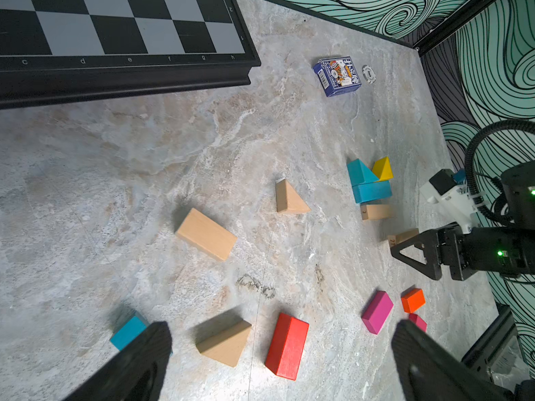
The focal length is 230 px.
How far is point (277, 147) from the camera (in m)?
0.347
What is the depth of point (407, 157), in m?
0.513
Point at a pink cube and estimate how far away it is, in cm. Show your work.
Location: (380, 308)
Edge pixels: (368, 329), (387, 294)
Size in the image = √((387 - 368)² + (329 - 294)²) = 40 px
True size ≈ 6.1 cm
Depth = focal length · true size / size in the image = 230 · 6.1 / 40 = 35.1 cm
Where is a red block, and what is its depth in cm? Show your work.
Location: (289, 337)
Edge pixels: (271, 342), (302, 350)
Size in the image = √((302 - 271)² + (350 - 342)²) = 32 px
True size ≈ 3.8 cm
Depth = focal length · true size / size in the image = 230 · 3.8 / 32 = 27.3 cm
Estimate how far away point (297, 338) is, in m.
0.273
